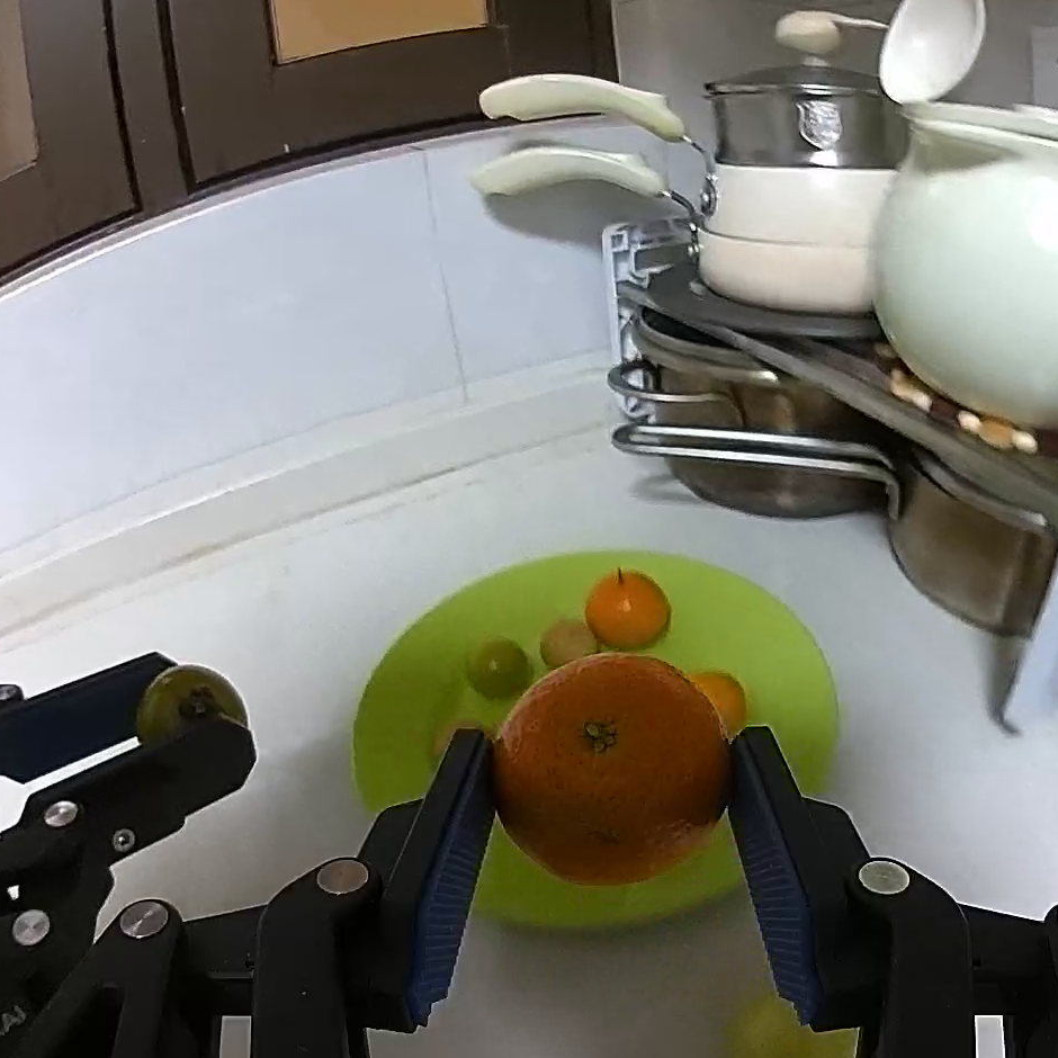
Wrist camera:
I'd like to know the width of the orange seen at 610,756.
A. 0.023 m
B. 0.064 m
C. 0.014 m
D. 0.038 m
D
